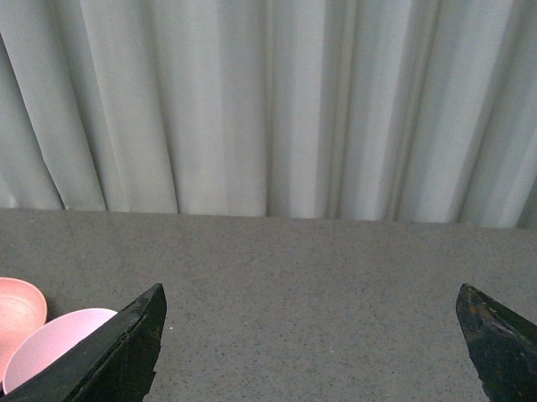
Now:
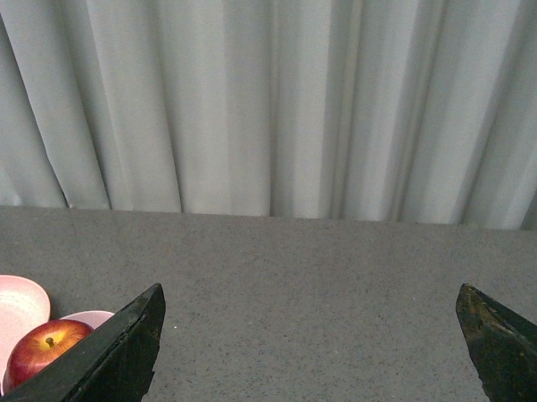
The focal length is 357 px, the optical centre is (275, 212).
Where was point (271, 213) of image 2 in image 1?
[268, 213]
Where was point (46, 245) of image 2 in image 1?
[42, 247]
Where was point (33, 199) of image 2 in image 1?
[29, 201]
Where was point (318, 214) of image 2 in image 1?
[315, 214]
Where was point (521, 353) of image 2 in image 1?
on the gripper
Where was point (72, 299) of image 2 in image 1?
[68, 300]
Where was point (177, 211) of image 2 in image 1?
[174, 212]
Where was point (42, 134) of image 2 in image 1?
[37, 135]
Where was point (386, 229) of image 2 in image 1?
[382, 228]
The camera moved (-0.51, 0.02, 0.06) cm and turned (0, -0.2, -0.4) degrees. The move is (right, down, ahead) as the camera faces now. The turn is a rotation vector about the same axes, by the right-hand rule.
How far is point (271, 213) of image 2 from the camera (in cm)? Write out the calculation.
Same point in image 1: (268, 213)
Lens distortion: small
With the camera's turn undone = (268, 213) rotated by (0, 0.2, 0.4) degrees = (269, 213)
Parallax in x = 269 - 271 = -2 px, too small to triangulate
Depth by eye: about 71.8 cm
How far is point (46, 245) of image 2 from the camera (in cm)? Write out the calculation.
Same point in image 1: (42, 247)
Lens distortion: small
With the camera's turn undone = (42, 247) rotated by (0, 0.2, 0.4) degrees = (44, 245)
Parallax in x = 44 - 46 = -2 px, too small to triangulate
Depth by eye: about 59.6 cm
